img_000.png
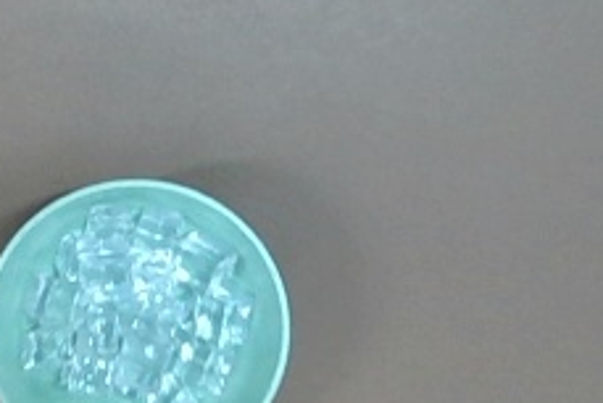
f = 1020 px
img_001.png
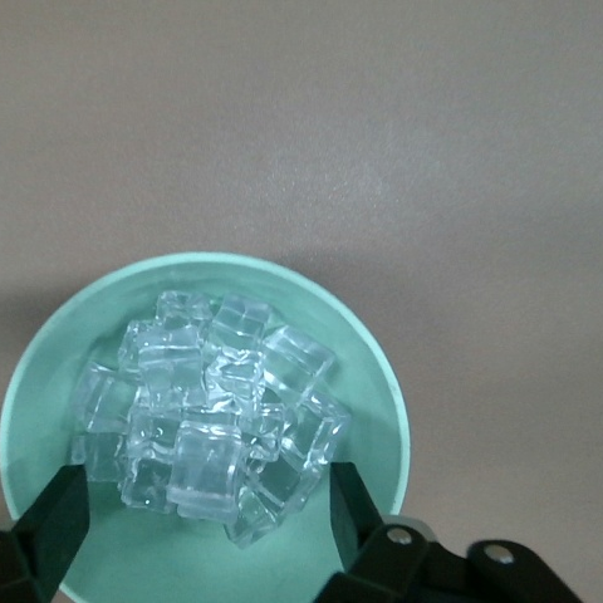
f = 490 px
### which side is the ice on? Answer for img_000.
left

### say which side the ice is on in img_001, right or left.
left

